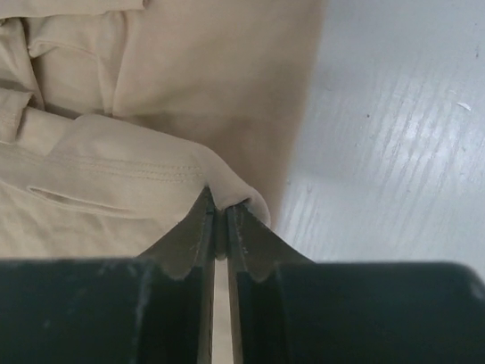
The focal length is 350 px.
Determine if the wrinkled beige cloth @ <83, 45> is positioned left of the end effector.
Yes
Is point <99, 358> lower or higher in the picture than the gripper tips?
Lower
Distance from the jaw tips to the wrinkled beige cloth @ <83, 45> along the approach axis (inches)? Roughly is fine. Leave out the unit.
4
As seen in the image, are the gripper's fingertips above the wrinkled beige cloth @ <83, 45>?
No
